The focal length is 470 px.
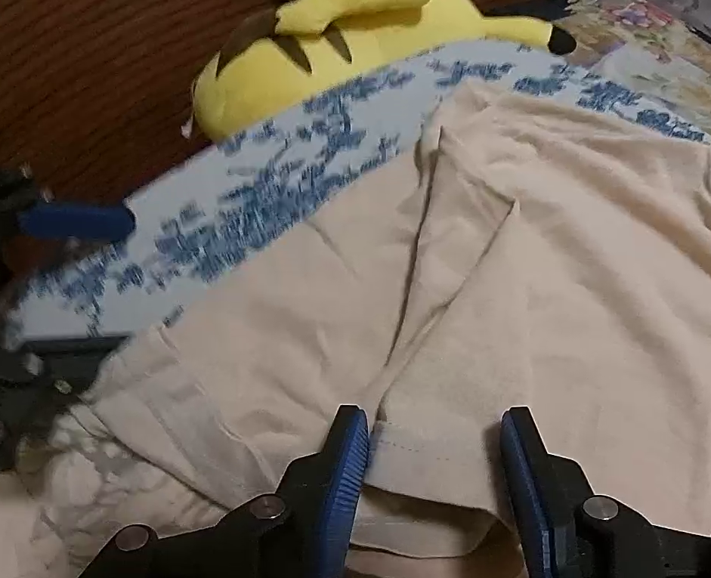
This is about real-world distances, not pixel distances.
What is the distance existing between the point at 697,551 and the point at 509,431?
0.161 ft

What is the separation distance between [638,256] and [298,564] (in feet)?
0.460

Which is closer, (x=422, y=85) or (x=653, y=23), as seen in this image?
(x=422, y=85)

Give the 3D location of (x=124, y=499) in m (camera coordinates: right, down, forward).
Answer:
(-0.073, 0.062, 0.125)

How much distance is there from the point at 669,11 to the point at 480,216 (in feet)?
6.918

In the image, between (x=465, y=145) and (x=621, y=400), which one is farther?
(x=465, y=145)

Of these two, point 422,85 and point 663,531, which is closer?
point 663,531

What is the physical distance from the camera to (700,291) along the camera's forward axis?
13.1cm

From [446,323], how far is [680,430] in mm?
73

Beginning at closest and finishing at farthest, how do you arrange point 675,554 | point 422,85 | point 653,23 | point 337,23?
point 675,554 < point 422,85 < point 337,23 < point 653,23

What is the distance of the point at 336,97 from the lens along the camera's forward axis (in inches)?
9.33

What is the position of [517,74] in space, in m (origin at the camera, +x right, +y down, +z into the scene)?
(0.084, -0.118, 0.234)

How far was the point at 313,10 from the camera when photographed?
0.497 meters

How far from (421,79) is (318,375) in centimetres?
17.5

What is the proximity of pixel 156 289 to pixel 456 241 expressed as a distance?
0.108m

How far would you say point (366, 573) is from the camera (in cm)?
9.9

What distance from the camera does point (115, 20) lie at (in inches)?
22.32

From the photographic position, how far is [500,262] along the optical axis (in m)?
0.144

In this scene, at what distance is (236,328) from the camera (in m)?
0.151

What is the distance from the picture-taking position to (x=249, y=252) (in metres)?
0.171

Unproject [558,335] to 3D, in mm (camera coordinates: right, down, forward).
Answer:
(58, 13, 130)

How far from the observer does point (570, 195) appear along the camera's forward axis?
164mm

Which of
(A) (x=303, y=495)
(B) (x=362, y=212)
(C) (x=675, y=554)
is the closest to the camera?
(C) (x=675, y=554)
